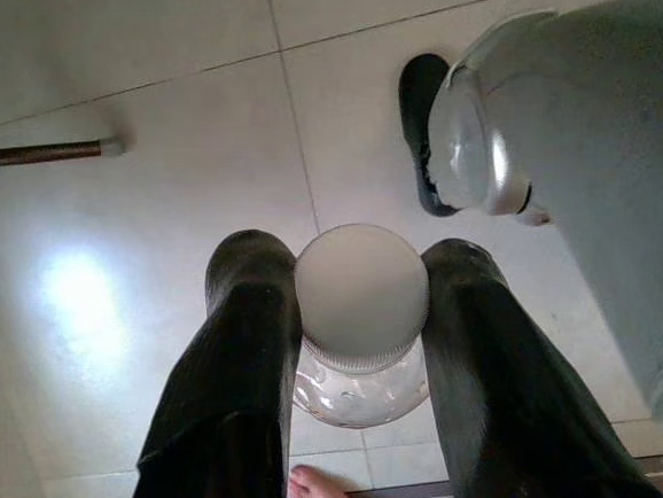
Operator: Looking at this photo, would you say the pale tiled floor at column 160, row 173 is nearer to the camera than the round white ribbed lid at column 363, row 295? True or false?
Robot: False.
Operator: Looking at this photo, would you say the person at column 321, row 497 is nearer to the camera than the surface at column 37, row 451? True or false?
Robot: True.
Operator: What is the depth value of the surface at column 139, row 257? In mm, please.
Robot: 691 millimetres.
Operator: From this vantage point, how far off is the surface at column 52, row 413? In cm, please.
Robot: 81 centimetres.
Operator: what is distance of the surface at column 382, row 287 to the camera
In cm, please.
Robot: 9 centimetres.
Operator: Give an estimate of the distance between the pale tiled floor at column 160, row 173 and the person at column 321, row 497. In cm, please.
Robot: 55 centimetres.
